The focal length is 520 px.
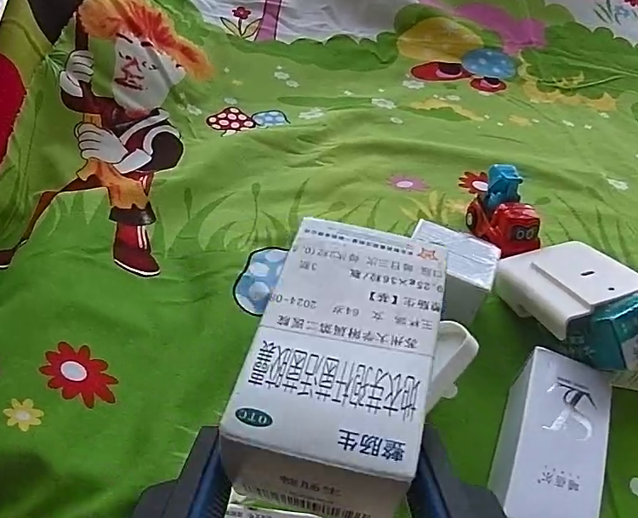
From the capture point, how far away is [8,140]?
26.0 cm

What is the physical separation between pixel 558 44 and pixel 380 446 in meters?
0.543

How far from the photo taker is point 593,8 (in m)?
0.508

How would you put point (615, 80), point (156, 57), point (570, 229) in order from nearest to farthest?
1. point (570, 229)
2. point (156, 57)
3. point (615, 80)

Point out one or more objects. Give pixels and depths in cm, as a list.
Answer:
- white medicine box [338,396]: 10.5 cm

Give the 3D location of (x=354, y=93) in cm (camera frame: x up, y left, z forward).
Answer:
(14.4, -3.0, 44.0)

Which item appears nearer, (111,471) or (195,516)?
(195,516)

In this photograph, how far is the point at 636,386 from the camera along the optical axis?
0.777ft

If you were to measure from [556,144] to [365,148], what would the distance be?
6.80 inches

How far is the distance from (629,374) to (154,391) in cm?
23.3

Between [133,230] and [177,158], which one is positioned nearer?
[133,230]

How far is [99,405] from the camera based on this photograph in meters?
0.205

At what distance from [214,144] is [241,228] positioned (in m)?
0.089

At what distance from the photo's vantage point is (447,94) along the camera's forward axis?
0.453 m

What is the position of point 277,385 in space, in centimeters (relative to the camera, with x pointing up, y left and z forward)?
(-2.6, 0.9, 10.8)

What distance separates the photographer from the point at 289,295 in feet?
0.414

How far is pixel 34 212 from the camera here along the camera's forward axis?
281mm

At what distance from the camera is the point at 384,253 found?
0.130 m
